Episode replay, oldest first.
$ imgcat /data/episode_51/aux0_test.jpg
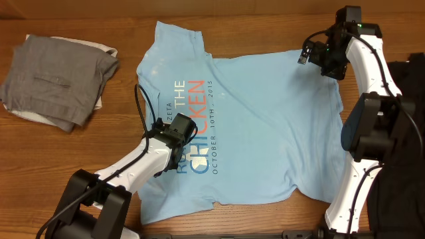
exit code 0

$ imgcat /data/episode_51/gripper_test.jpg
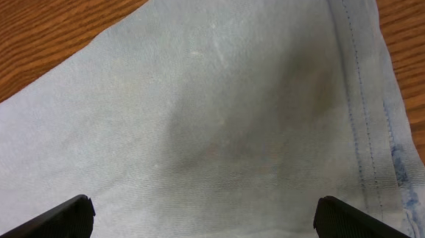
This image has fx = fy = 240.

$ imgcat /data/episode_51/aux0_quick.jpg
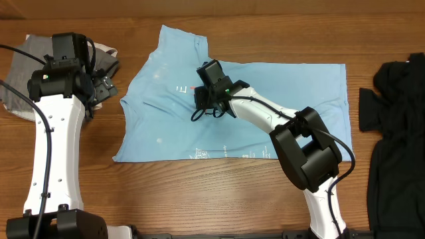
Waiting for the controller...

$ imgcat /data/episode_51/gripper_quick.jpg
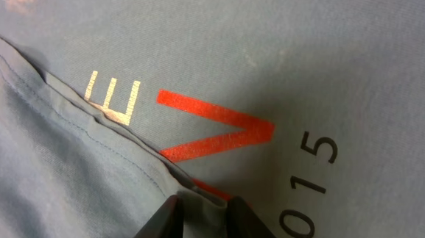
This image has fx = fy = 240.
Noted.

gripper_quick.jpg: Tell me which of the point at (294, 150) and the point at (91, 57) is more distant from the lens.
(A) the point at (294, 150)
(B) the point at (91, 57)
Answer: (B) the point at (91, 57)
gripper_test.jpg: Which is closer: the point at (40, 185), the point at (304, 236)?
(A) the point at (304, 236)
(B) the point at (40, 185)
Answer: (A) the point at (304, 236)
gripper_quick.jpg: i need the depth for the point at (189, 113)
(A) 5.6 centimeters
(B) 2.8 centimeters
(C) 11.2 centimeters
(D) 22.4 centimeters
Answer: (C) 11.2 centimeters
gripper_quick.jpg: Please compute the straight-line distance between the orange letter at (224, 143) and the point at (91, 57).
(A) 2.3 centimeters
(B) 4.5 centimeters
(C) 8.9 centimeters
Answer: (C) 8.9 centimeters
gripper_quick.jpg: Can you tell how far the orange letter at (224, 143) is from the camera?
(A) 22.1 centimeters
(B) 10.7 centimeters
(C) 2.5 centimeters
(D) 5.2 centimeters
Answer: (B) 10.7 centimeters
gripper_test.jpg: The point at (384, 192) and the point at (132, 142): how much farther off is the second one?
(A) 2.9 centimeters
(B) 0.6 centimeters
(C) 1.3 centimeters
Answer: (A) 2.9 centimeters
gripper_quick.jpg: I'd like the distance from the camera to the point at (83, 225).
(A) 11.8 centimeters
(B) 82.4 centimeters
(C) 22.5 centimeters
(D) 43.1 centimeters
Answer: (A) 11.8 centimeters
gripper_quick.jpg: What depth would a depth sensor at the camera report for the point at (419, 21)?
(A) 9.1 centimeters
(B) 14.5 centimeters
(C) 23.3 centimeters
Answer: (A) 9.1 centimeters
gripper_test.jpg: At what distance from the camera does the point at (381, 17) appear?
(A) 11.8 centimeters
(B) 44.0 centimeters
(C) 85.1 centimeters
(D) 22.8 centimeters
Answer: (A) 11.8 centimeters
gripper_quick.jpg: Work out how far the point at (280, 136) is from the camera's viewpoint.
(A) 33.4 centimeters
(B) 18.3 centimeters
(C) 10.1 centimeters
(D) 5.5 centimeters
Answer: (C) 10.1 centimeters
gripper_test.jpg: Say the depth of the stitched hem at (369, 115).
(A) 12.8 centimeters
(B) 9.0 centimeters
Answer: (A) 12.8 centimeters
